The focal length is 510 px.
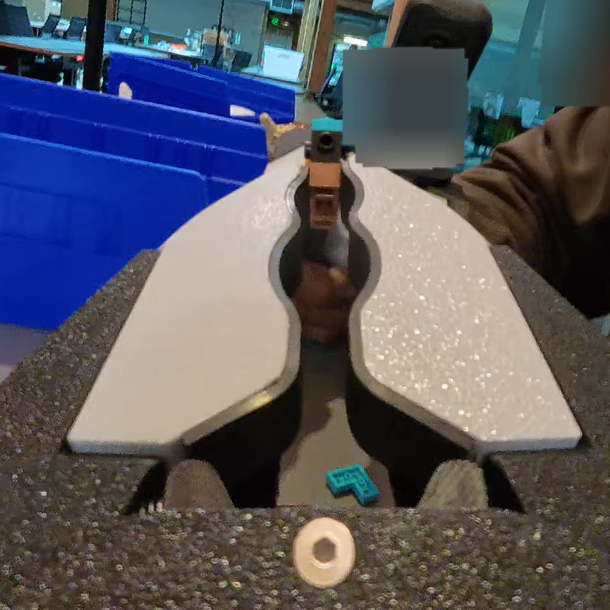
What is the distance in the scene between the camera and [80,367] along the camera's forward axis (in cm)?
7.8

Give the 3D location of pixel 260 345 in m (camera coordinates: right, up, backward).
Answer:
(-0.006, -0.005, -0.079)

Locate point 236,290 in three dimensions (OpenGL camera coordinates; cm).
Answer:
(-1.1, 0.4, -8.8)

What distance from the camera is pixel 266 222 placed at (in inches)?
4.00

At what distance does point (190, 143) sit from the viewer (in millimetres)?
420

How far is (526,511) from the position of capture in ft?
0.202

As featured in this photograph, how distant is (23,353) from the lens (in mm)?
266

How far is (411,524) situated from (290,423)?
0.091ft

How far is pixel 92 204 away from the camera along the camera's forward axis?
24.3 centimetres

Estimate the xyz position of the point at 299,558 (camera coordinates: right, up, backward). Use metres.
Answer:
(0.000, -0.023, -0.056)

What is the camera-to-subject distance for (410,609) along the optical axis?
0.052 meters

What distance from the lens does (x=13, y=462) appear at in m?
0.068

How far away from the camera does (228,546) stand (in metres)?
0.056
